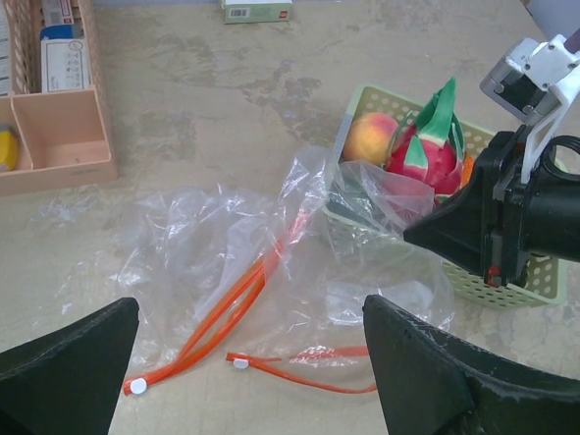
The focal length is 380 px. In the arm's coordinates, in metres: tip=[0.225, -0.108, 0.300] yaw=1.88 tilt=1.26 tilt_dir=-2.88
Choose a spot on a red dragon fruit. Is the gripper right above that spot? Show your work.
Red dragon fruit: pixel (428, 146)
Where the gripper would land: (219, 373)
Gap right in the image ≈ 0.214 m
Gap up in the image ≈ 0.229 m
Image right, in the arm's axes = (cos(yaw), sin(yaw)) = (cos(1.88), sin(1.88)) = (-0.304, 0.953)
Image up, in the arm's axes = (-sin(yaw), cos(yaw)) = (-0.953, -0.304)
Move = gap right * image right + gap up * image up = 0.214 * (-0.304, 0.953) + 0.229 * (-0.953, -0.304) = (-0.283, 0.134) m
Target = tip + move = (0.225, -0.108) + (-0.283, 0.134) = (-0.058, 0.026) m
Distance to move = sqrt((-0.283)^2 + 0.134^2) = 0.313 m
Lined up (within 0.02 m)? 0.313 >= 0.02, so no
